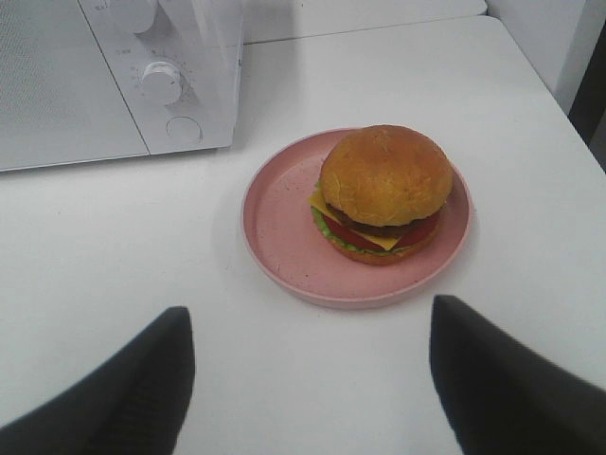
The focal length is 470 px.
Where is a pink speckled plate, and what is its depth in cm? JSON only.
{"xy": [287, 245], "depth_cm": 43.9}
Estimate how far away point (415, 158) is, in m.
0.364
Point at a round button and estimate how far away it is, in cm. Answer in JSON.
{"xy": [184, 130], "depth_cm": 49.5}
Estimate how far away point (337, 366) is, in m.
0.367
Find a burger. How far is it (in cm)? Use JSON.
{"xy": [383, 187], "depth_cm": 35.8}
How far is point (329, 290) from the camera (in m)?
0.405
